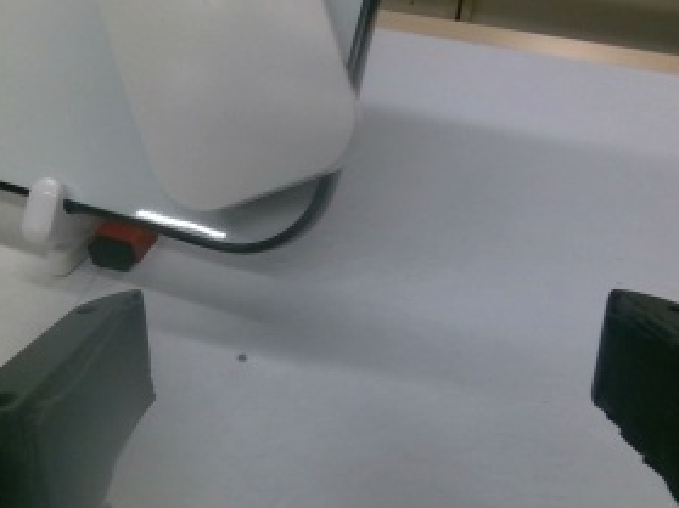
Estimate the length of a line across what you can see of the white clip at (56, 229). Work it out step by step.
Real size ≈ 2.7 cm
Edge pixels: (27, 201), (84, 255)
Size in the image = √((84 - 27)² + (255 - 201)²) = 79 px
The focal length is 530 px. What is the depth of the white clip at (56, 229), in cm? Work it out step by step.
Depth = focal length · real size / size in the image = 530 · 2.7 / 79 = 18.1 cm
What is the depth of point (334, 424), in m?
0.157
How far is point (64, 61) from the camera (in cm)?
18.3
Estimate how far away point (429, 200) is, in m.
0.239
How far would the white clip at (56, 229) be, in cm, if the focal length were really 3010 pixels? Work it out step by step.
Depth = focal length · real size / size in the image = 3010 · 2.7 / 79 = 102.9 cm
